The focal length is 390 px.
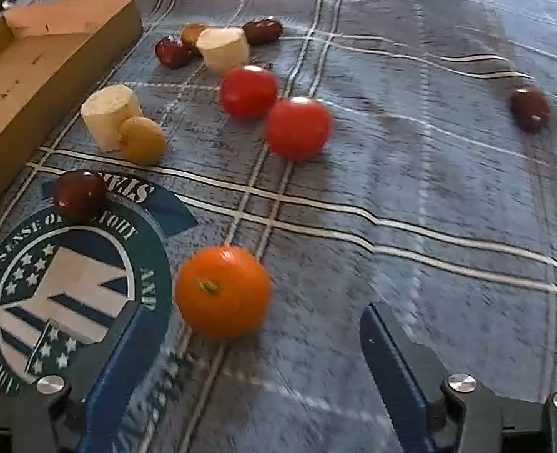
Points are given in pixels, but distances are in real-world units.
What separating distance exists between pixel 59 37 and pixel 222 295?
33.4cm

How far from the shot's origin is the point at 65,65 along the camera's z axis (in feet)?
0.69

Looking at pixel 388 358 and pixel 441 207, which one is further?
pixel 441 207

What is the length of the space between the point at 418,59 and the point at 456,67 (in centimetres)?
2.9

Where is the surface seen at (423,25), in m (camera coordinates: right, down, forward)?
(0.117, -0.156, 0.259)

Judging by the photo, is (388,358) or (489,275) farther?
(489,275)

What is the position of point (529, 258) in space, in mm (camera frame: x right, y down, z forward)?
(121, 17, 156)

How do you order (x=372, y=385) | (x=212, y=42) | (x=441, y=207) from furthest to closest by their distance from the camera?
(x=212, y=42) > (x=441, y=207) > (x=372, y=385)

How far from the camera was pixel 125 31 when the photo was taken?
26.4 cm

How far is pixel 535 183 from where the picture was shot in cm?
18.1

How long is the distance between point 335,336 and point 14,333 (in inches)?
5.97

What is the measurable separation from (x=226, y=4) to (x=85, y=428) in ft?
1.09

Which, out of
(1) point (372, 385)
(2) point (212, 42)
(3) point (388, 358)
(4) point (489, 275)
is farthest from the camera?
(2) point (212, 42)

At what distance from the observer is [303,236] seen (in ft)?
0.57

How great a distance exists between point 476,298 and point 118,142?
203 mm

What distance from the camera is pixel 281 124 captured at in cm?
18.3

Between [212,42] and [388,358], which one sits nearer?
[388,358]

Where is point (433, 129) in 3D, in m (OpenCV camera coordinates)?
(0.089, -0.055, 0.203)

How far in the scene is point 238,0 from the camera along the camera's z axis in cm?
29.6

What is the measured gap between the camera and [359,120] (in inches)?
8.23

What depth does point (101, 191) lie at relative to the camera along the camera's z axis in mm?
181

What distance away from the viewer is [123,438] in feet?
0.42

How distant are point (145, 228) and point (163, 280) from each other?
0.101ft
